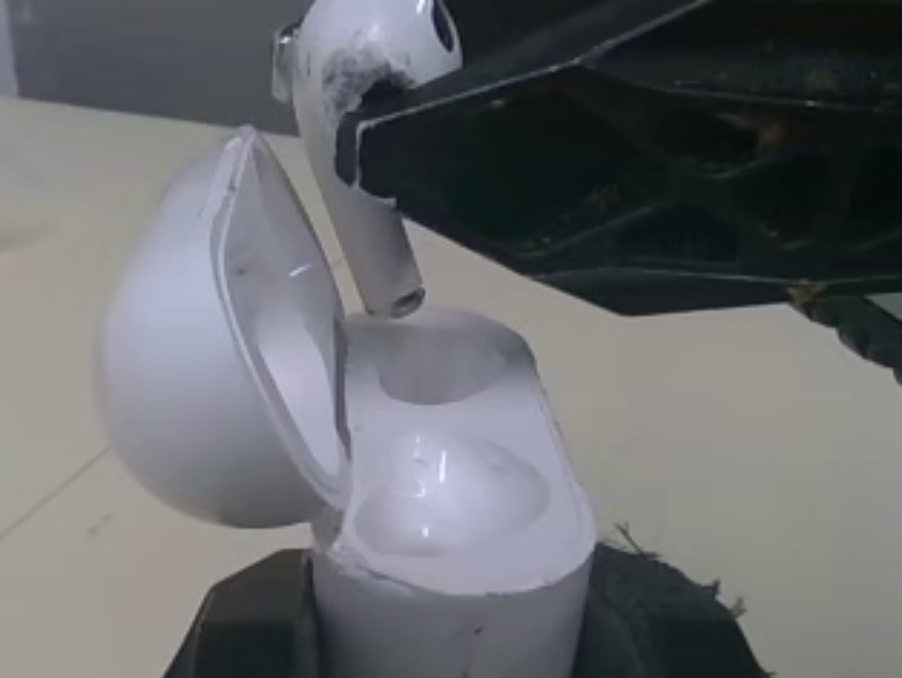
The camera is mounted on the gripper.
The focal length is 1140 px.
1. Scanning the photo from right to left, which object comes up first: the lid or the white earbud located at (380,30)?
(a) the white earbud (b) the lid
(a)
2. Once the picture is given a quarter turn to the right, is the white earbud located at (380,30) positioned higher or lower than the lid?
(a) higher (b) lower
(b)
3. If this photo were flipped upside down, would the lid appear above the white earbud located at (380,30)?
(a) yes (b) no
(a)
